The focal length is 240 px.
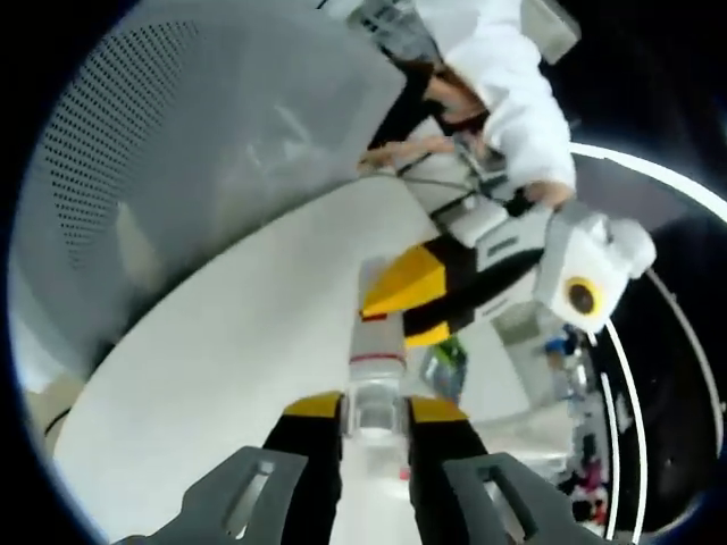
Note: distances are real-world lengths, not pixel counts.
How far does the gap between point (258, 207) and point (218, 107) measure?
0.124 meters

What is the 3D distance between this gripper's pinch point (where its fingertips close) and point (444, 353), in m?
0.276

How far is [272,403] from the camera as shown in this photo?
155 millimetres

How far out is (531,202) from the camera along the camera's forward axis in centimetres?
12.6

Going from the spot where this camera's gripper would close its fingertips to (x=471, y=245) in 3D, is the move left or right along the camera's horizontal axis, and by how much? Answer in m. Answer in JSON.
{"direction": "right", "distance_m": 0.038}

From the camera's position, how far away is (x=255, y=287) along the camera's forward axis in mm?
182

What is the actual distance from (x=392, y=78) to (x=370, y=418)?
352 millimetres

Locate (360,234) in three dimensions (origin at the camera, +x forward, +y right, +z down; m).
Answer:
(0.327, -0.024, -0.068)

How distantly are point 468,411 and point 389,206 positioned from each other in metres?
0.411

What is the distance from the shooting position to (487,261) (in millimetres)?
128

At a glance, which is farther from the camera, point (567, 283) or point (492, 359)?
point (492, 359)

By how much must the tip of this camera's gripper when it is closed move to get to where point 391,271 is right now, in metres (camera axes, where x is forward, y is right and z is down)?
(0.000, -0.004, -0.062)

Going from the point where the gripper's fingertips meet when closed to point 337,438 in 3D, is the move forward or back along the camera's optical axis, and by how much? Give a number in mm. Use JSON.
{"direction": "back", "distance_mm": 57}

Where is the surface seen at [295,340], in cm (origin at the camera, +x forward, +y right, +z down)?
(19.4, -7.0, 4.8)

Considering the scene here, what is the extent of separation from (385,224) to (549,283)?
11.59 inches

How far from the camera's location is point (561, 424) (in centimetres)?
14.1

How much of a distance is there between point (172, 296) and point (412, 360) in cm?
28.4

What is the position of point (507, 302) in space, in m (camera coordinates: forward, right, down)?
(0.167, 0.099, 0.015)

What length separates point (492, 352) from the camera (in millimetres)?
606

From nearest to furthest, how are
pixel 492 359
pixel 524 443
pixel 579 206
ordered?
pixel 579 206
pixel 524 443
pixel 492 359

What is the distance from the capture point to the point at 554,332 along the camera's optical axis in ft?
7.924

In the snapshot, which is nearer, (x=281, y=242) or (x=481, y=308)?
(x=481, y=308)

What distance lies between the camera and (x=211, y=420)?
0.114 m

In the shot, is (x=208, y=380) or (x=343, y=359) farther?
(x=343, y=359)

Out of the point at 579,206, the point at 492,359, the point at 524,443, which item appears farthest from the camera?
the point at 492,359

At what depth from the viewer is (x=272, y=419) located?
0.149 m
